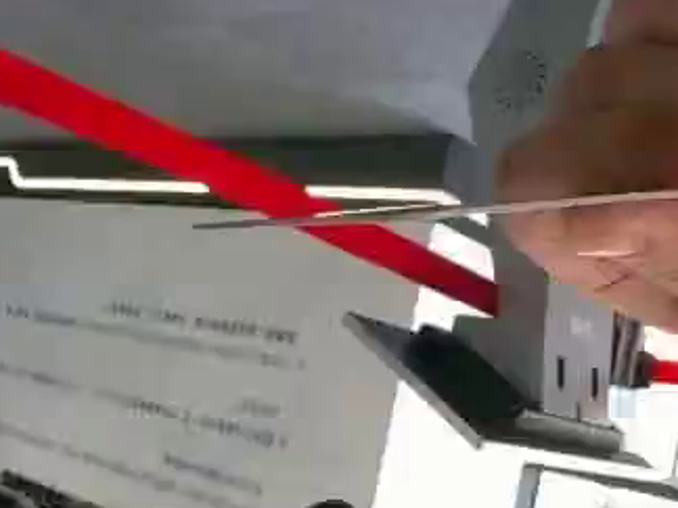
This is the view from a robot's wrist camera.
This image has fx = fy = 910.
The spot at pixel (x=450, y=463) has a depth from the camera of 10.9 feet.
When the spot at pixel (x=82, y=235) and the spot at pixel (x=317, y=109) are compared by camera distance, the farther is the spot at pixel (x=82, y=235).
The range from the camera to the spot at pixel (x=151, y=67) is 11.1 feet.
In this image, the depth of the spot at pixel (x=630, y=492) is roughly 11.2 feet.
